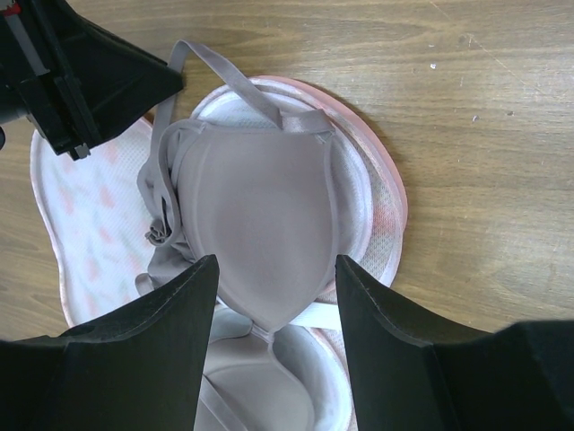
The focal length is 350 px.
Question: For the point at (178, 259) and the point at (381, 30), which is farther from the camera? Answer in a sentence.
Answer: I'd go with the point at (178, 259).

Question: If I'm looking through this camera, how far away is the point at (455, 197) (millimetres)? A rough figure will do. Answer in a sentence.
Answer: The point at (455, 197) sits about 214 mm away.

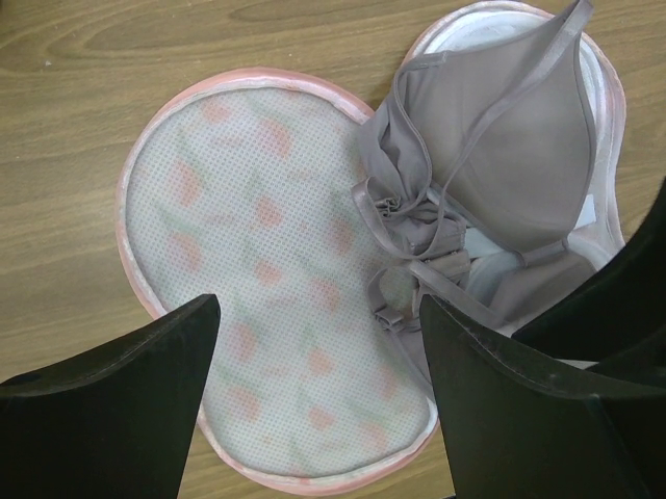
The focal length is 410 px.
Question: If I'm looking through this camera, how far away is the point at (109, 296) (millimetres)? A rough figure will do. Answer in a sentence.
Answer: The point at (109, 296) sits about 281 mm away.

